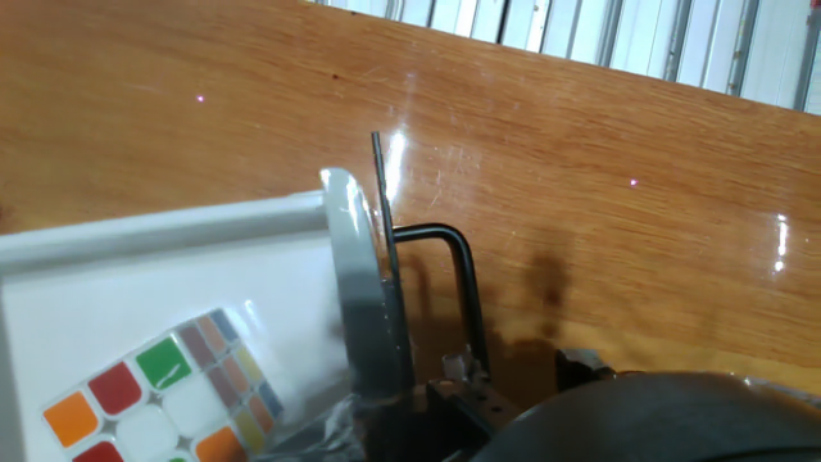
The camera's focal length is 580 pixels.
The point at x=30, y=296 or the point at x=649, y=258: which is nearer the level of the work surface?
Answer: the point at x=649, y=258
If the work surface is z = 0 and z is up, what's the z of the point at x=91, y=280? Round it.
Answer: 12 cm
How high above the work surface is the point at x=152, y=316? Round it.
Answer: 12 cm
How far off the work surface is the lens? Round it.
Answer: 37 cm
